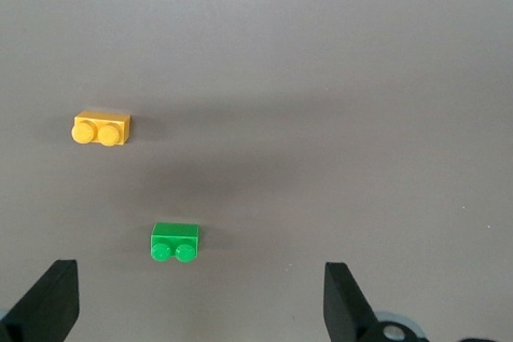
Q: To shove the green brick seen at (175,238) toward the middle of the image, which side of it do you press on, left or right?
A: left
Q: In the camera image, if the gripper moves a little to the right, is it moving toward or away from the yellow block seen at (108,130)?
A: away from
